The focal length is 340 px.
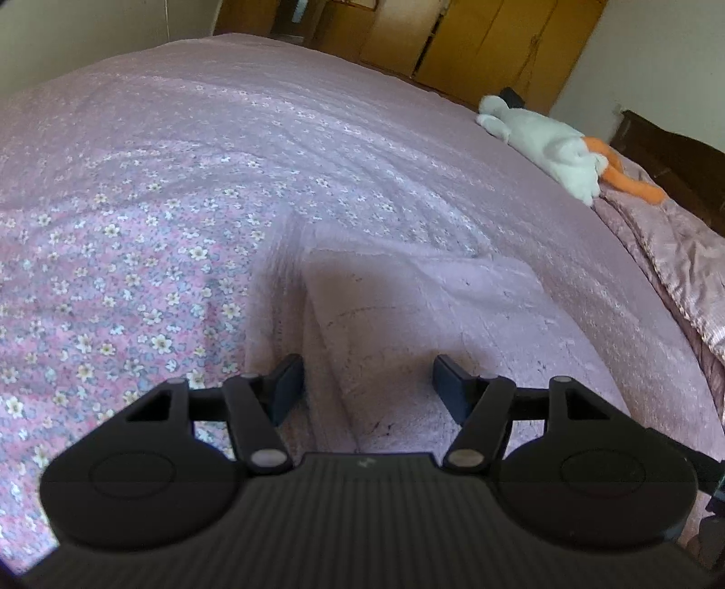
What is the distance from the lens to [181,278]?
18.1 centimetres

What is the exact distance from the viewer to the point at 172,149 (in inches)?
10.52

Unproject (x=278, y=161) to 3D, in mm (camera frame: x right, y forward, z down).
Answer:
(-89, 316, -120)

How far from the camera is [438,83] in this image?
217.7 centimetres

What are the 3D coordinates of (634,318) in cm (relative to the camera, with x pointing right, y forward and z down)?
(42.4, 41.3, 5.7)

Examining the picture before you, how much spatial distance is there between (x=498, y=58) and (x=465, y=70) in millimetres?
302

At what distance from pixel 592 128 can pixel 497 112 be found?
1.307 meters

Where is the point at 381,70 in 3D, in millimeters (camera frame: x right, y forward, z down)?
(99, 2115, -1537)

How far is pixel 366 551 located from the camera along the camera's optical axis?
3.8cm

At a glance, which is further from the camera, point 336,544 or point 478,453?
point 478,453

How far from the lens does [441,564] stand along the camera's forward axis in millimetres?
35

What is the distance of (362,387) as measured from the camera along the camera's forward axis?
134 mm

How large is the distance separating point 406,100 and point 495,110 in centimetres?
66.2

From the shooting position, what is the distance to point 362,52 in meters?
2.025

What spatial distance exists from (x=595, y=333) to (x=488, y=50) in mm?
2537

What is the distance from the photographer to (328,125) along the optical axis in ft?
1.446

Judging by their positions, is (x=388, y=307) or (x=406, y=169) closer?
(x=388, y=307)

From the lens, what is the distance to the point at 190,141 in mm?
289

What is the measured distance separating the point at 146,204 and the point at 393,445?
9.05 inches

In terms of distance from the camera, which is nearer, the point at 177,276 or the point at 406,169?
the point at 177,276

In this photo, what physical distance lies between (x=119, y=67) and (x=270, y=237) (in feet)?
1.832

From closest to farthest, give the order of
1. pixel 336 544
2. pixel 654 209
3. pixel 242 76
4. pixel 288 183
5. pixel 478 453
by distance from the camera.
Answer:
1. pixel 336 544
2. pixel 478 453
3. pixel 288 183
4. pixel 242 76
5. pixel 654 209

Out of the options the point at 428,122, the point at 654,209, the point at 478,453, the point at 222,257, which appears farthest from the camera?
the point at 654,209
